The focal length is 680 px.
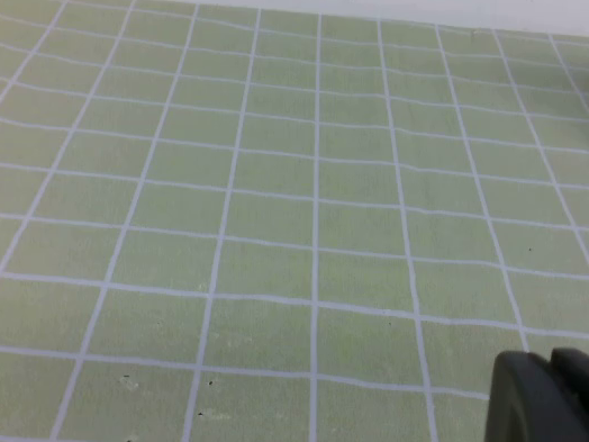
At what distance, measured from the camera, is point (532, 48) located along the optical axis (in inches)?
22.17

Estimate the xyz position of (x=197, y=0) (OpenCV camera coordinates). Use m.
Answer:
(-0.080, -0.182, 0.565)

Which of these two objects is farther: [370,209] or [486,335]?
[370,209]

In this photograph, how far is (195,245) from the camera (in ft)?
1.14

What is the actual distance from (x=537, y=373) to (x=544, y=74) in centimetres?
47.7

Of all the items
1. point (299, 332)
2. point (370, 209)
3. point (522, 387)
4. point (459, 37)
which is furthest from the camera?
point (459, 37)

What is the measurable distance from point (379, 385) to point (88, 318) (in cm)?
13.3

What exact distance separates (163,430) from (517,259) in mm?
207

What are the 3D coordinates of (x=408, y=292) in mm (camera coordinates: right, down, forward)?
(57, 36, 338)

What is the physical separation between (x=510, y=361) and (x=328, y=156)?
1.048ft

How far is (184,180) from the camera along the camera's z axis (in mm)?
387

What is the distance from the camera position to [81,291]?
31.6 centimetres

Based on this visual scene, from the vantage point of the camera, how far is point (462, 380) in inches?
11.82

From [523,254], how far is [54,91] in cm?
30.6

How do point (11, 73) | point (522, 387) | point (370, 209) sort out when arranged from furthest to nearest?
point (11, 73) → point (370, 209) → point (522, 387)

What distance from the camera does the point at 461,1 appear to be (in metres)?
0.58

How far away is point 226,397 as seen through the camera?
11.05 inches

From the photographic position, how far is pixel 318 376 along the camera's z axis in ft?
0.96

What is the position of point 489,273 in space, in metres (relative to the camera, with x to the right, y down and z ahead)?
(0.101, 0.027, 0.355)

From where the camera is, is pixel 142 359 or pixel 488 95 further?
pixel 488 95

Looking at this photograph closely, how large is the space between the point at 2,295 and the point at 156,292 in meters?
0.07

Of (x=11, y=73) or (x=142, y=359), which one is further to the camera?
(x=11, y=73)

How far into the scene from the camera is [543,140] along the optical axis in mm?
460
